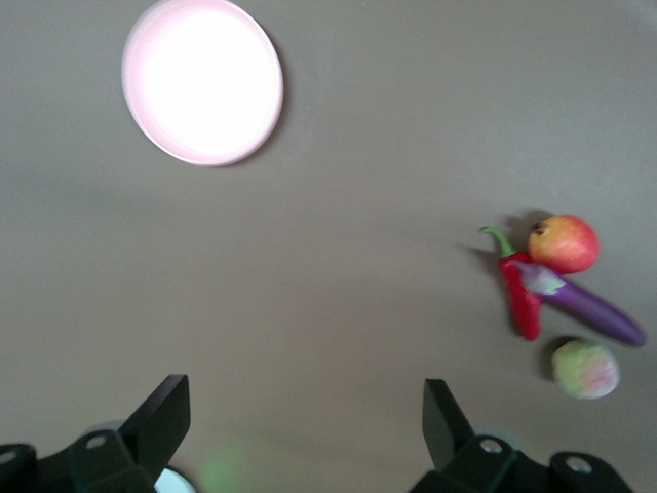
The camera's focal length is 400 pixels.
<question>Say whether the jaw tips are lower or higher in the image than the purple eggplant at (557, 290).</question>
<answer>lower</answer>
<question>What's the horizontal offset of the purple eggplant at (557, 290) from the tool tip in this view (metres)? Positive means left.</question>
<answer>-0.291</answer>
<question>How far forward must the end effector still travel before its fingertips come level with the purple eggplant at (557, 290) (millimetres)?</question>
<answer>328</answer>
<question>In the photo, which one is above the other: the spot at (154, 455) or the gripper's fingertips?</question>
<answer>the gripper's fingertips</answer>
